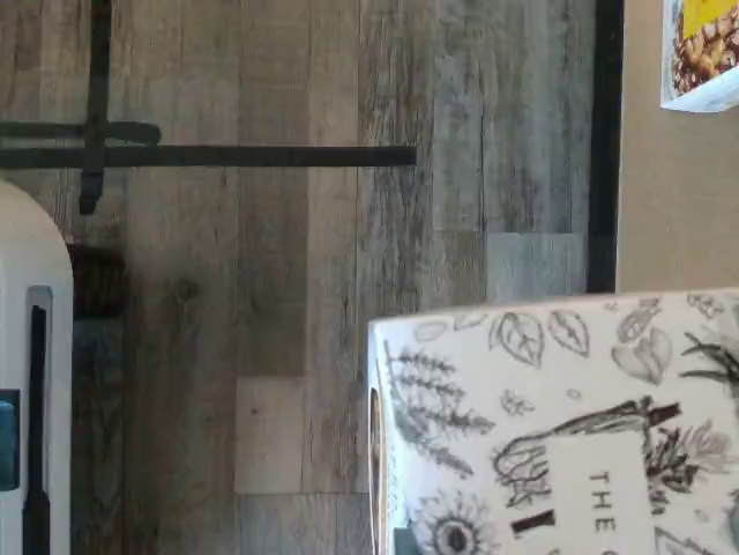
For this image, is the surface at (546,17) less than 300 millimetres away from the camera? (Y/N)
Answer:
N
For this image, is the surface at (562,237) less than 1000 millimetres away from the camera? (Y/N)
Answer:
Y
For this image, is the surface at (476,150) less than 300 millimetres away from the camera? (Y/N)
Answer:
N
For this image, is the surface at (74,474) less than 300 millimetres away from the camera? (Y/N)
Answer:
N
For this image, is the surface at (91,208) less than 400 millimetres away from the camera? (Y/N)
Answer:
N
